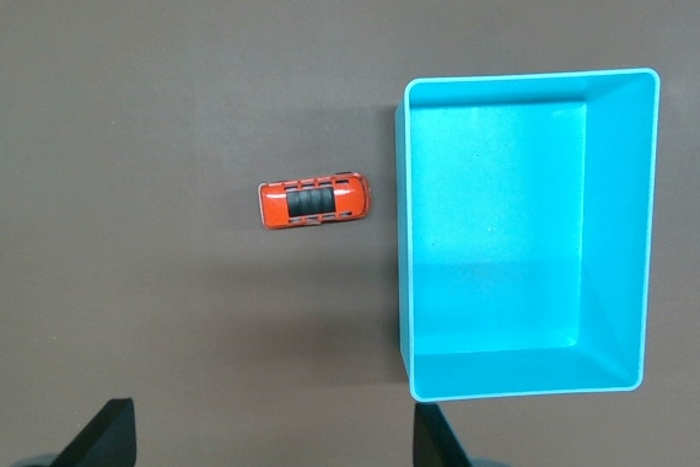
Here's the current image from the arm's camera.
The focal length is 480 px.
the bus real-world length: 4.7 inches.
grip width for the bus: 2.0 inches.
line length the bus at (313, 202) to the empty box at (529, 78): 9.3 inches.
